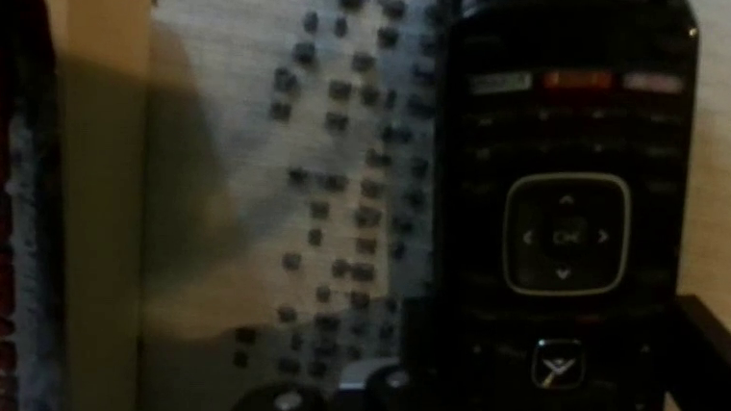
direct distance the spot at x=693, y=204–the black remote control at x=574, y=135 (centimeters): 4.6
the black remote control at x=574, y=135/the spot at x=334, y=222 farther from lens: spot at x=334, y=222
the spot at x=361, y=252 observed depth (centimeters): 16.6
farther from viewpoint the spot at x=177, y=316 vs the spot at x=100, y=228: spot at x=177, y=316
